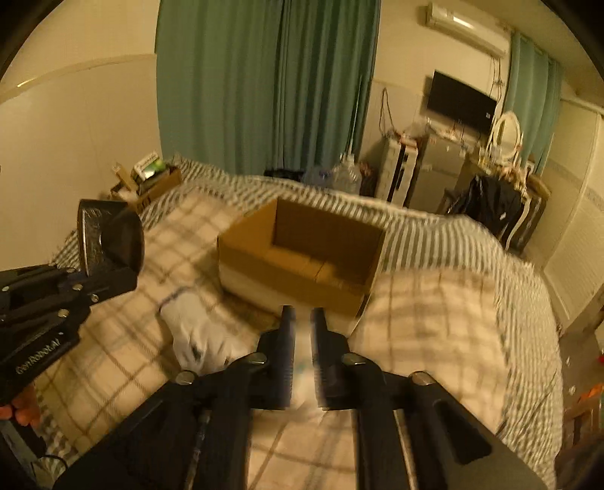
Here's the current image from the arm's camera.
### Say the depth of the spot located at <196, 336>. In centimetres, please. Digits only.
20.9

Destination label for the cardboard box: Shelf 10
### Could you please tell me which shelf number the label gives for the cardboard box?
Shelf 10

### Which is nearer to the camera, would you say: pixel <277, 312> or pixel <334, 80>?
pixel <277, 312>

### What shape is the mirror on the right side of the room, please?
The mirror is oval.

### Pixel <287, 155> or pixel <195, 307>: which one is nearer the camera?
pixel <195, 307>

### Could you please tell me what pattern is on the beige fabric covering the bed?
The beige fabric has a plaid pattern of crossing lines.

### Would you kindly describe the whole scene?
The photo shows a bedroom with an open cardboard box and some white fabric-like material on a bed, with black gripper parts in the foreground. Green curtains hang behind the bed, and a dark screen and a wall-mounted air conditioner are towards the right. Various belongings are gathered around the edges of the room.

